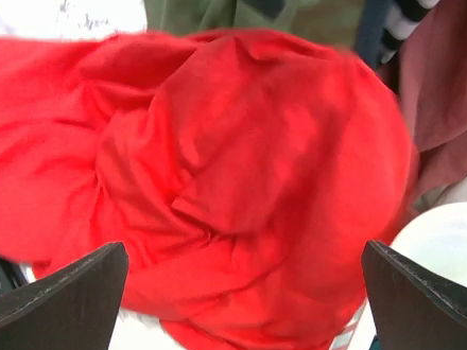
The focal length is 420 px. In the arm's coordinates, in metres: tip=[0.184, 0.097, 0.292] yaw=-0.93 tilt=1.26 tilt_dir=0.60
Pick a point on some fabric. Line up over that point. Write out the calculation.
Fabric: at (183, 3)
Where the gripper would land: (215, 321)
Error right in the picture ≈ -0.040 m
Error up in the picture ≈ 0.251 m
Picture right, in the arm's axes = (cos(yaw), sin(yaw)) = (cos(-0.93), sin(-0.93)) = (0.598, -0.802)
Picture up, in the arm's axes = (-sin(yaw), cos(yaw)) = (0.802, 0.598)
Move = error right × picture right + error up × picture up = -0.040 × (0.598, -0.802) + 0.251 × (0.802, 0.598) = (0.177, 0.182) m
Target = tip + move = (0.184, 0.097) + (0.177, 0.182) = (0.361, 0.279) m
Distance to move = √(0.177² + 0.182²) = 0.254 m
Lined up to begin with (within 0.02 m)? 0.254 ≥ 0.02, so no
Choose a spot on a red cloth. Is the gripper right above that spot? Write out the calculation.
Red cloth: at (243, 157)
Where the gripper would land: (215, 321)
Error right in the picture ≈ 0.016 m
Error up in the picture ≈ 0.118 m
Picture right, in the arm's axes = (cos(yaw), sin(yaw)) = (cos(-0.93), sin(-0.93)) = (0.598, -0.802)
Picture up, in the arm's axes = (-sin(yaw), cos(yaw)) = (0.802, 0.598)
Move = error right × picture right + error up × picture up = 0.016 × (0.598, -0.802) + 0.118 × (0.802, 0.598) = (0.104, 0.058) m
Target = tip + move = (0.184, 0.097) + (0.104, 0.058) = (0.288, 0.155) m
Distance to move = √(0.104² + 0.058²) = 0.119 m
Lined up (within 0.02 m)? 0.119 ≥ 0.02, so no
